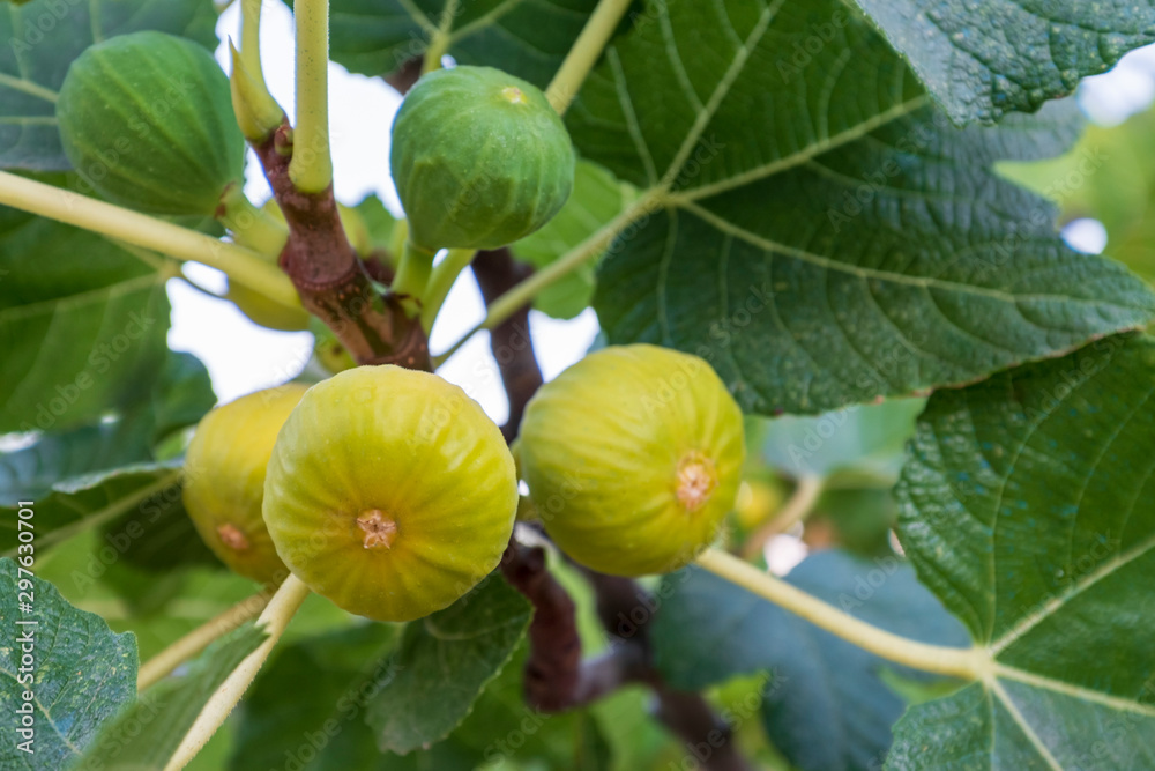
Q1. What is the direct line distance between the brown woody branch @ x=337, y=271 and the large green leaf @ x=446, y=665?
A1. 0.087 m.

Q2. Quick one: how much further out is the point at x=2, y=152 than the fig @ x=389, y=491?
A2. 0.091 m.

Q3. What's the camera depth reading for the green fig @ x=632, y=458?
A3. 0.308 m.

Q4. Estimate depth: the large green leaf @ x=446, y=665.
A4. 0.337 m.

